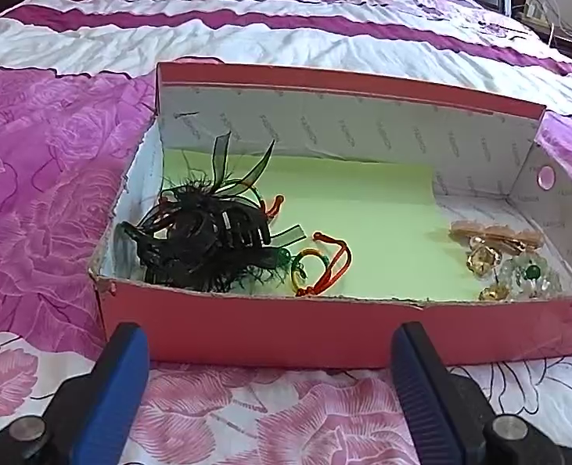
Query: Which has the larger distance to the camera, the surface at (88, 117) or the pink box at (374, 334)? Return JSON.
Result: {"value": "surface at (88, 117)"}
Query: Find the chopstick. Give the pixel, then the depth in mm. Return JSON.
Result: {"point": null, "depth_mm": null}
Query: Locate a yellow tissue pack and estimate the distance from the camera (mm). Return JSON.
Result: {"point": null, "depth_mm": null}
